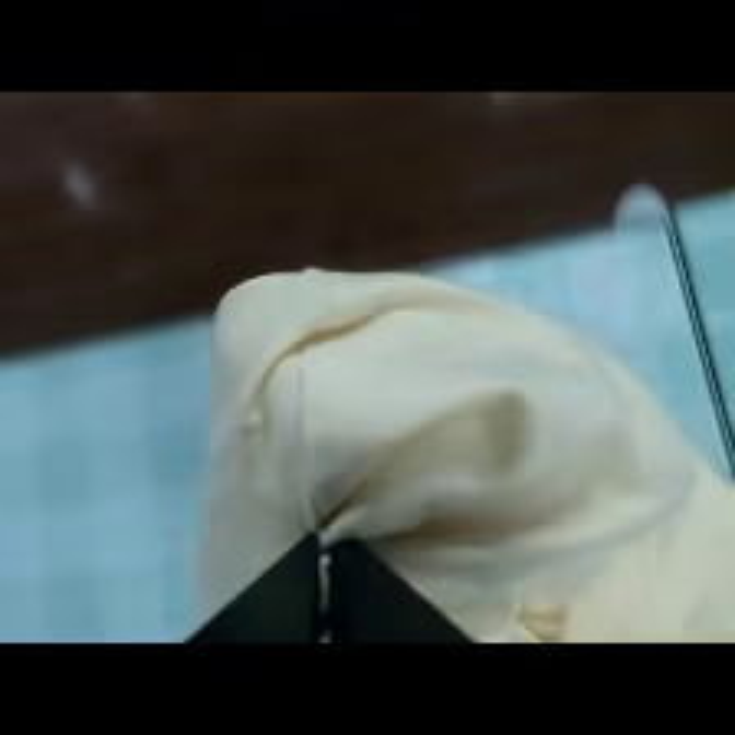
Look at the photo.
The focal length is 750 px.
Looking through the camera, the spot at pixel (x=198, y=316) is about 49.4 cm away.
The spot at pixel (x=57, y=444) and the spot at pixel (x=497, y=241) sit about 30.7 cm from each other.
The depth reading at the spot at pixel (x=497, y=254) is 47.2 cm.
